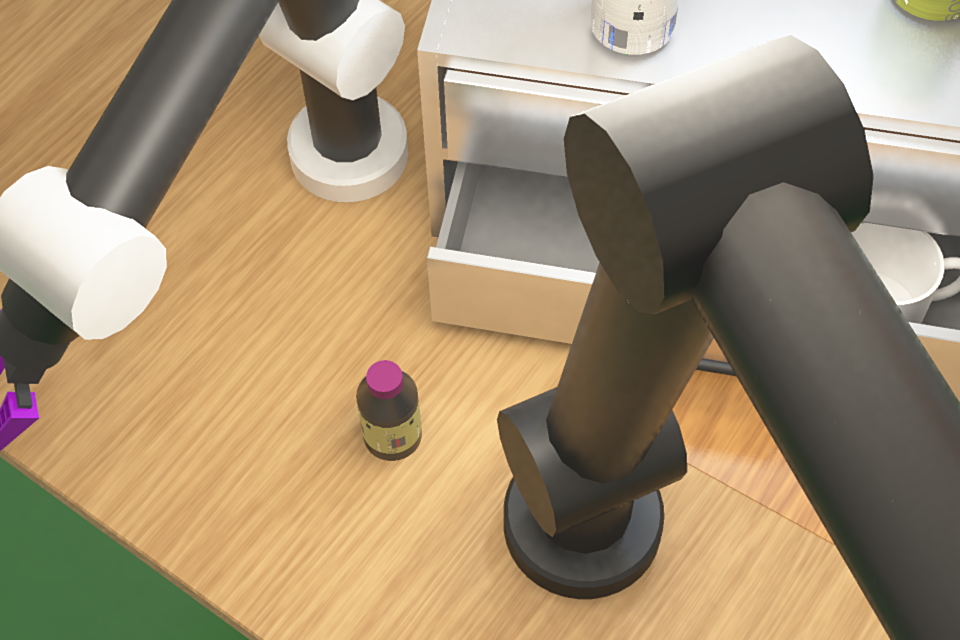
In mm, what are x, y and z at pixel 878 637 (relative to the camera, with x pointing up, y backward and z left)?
(-260, -1219, -327)

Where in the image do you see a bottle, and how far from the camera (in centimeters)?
[389, 412], 124.2 centimeters

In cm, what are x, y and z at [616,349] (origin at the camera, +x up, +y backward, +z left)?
(-1.7, -86.1, -7.9)

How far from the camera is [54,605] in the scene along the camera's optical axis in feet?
7.278

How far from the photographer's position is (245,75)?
154.2 centimetres

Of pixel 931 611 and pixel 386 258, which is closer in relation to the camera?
pixel 931 611

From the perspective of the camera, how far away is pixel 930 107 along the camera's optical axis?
1.166 m

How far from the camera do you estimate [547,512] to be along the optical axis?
111.0 cm

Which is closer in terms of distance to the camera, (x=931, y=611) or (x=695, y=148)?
(x=931, y=611)

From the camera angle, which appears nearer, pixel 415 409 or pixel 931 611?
pixel 931 611

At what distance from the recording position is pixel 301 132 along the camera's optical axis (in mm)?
1457

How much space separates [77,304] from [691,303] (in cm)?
47.3

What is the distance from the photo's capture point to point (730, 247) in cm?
67.3

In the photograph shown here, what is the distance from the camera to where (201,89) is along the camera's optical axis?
43.39 inches

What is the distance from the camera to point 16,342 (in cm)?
112.5

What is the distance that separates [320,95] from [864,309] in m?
0.795

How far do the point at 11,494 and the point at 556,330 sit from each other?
1.292 metres

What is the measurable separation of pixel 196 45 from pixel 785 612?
2.151 ft
